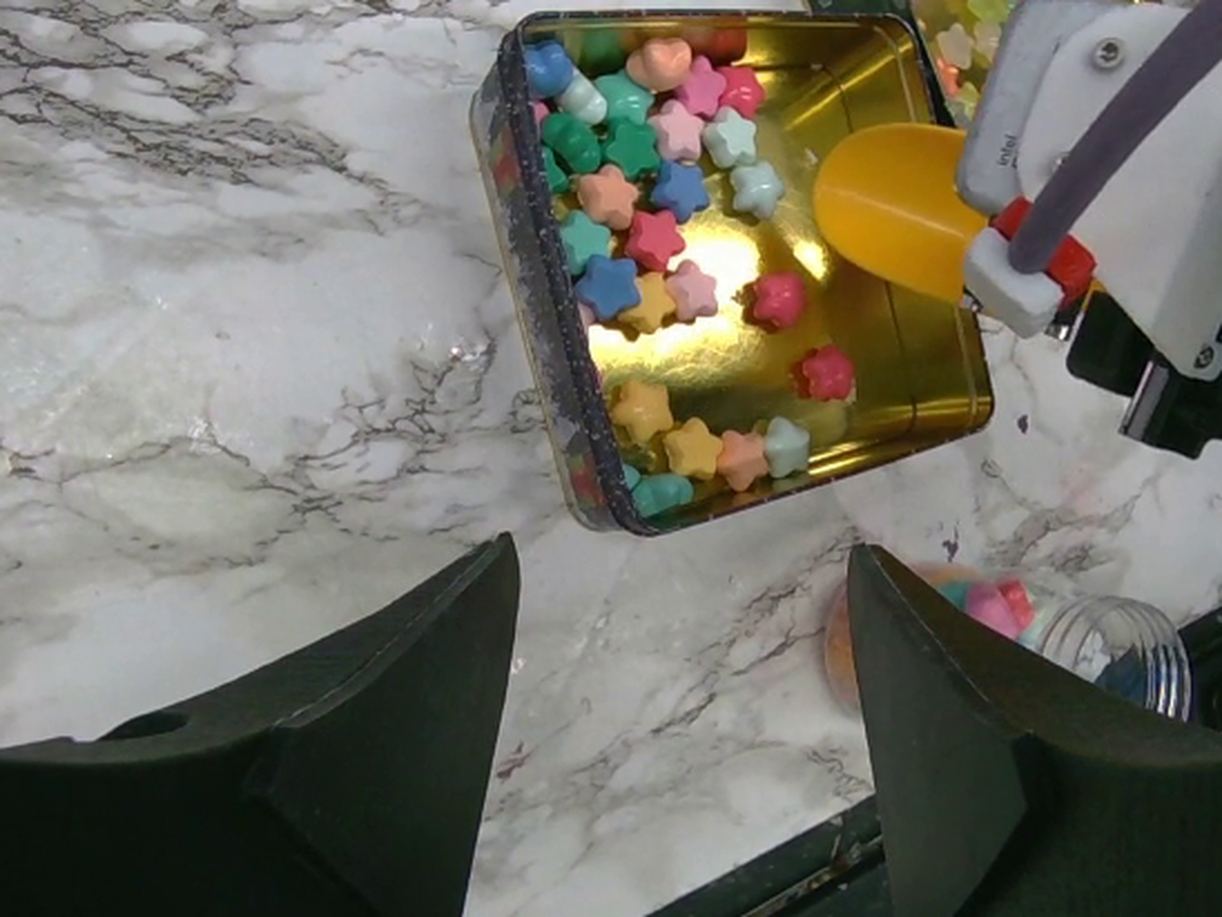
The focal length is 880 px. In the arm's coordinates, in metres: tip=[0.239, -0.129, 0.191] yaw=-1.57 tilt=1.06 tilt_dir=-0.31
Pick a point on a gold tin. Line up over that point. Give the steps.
Gold tin: pixel (839, 74)
Where the gripper would land: (456, 555)
Error right in the image ≈ 0.147 m
Error up in the image ≈ 0.202 m
Image right, in the arm's axes = (cos(yaw), sin(yaw)) = (cos(-1.57), sin(-1.57)) = (0.001, -1.000)
Image up, in the arm's axes = (-sin(yaw), cos(yaw)) = (1.000, 0.001)
Move = error right * image right + error up * image up = 0.147 * (0.001, -1.000) + 0.202 * (1.000, 0.001) = (0.202, -0.147) m
New position = tip + move = (0.239, -0.129) + (0.202, -0.147) = (0.441, -0.276) m
Distance to move = sqrt(0.202^2 + (-0.147)^2) = 0.250 m
Lined up already (within 0.02 m)? 0.250 >= 0.02, so no
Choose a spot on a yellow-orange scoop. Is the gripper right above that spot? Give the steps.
Yellow-orange scoop: pixel (888, 213)
Where the gripper would land: (456, 555)
Error right in the image ≈ 0.132 m
Error up in the image ≈ 0.122 m
Image right, in the arm's axes = (cos(yaw), sin(yaw)) = (cos(-1.57), sin(-1.57)) = (0.001, -1.000)
Image up, in the arm's axes = (-sin(yaw), cos(yaw)) = (1.000, 0.001)
Move = error right * image right + error up * image up = 0.132 * (0.001, -1.000) + 0.122 * (1.000, 0.001) = (0.122, -0.132) m
New position = tip + move = (0.239, -0.129) + (0.122, -0.132) = (0.361, -0.261) m
Distance to move = sqrt(0.122^2 + (-0.132)^2) = 0.180 m
Lined up (within 0.02 m)? 0.180 >= 0.02, so no
